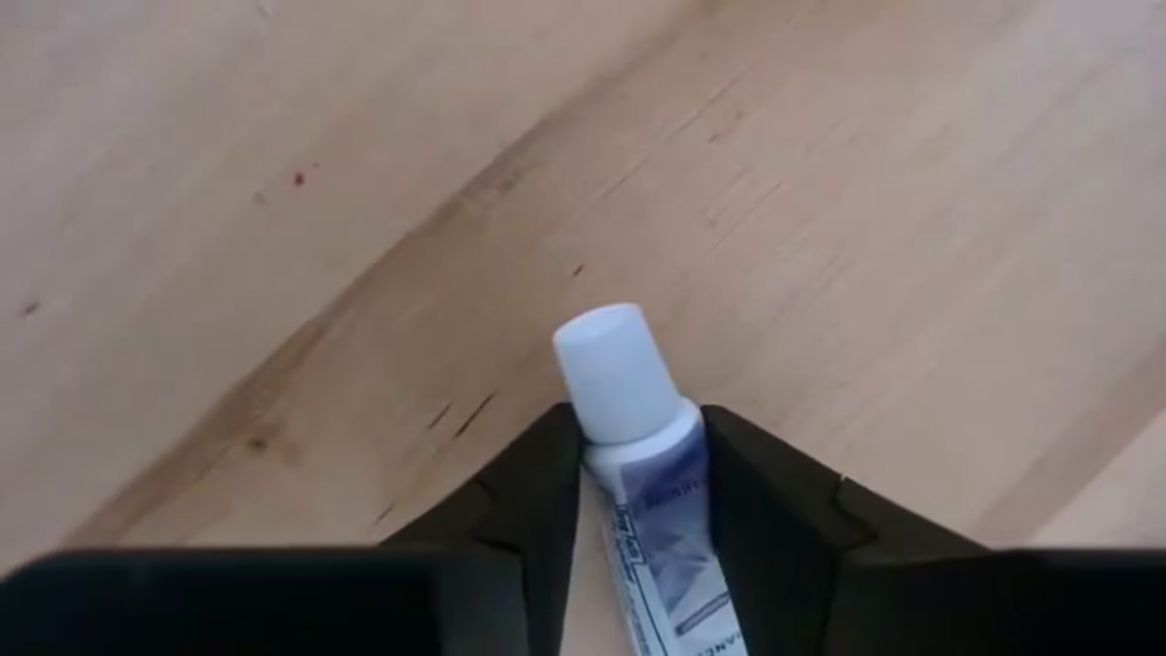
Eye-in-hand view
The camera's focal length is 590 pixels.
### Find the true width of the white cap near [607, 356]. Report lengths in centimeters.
1.6 centimeters.

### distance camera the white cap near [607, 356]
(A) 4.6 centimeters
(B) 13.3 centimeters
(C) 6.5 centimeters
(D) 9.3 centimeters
D

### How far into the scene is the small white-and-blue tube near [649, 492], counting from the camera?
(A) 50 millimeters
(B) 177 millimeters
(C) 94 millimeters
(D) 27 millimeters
C

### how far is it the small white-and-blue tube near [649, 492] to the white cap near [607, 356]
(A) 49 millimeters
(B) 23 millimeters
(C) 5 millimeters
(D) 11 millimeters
B

